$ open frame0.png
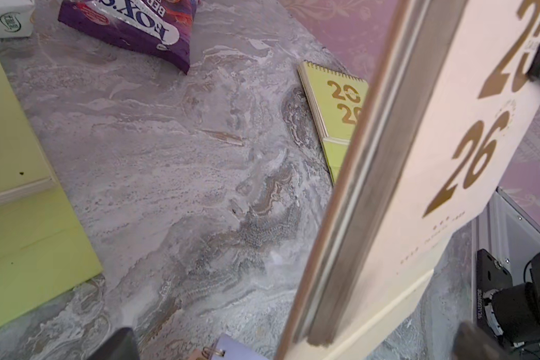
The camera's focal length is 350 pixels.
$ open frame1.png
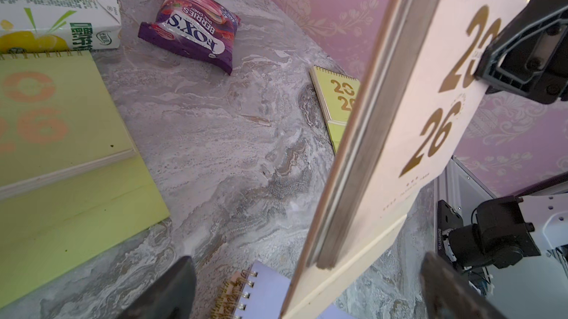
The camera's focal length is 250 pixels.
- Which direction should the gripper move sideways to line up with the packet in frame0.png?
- left
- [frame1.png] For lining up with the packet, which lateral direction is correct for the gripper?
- left
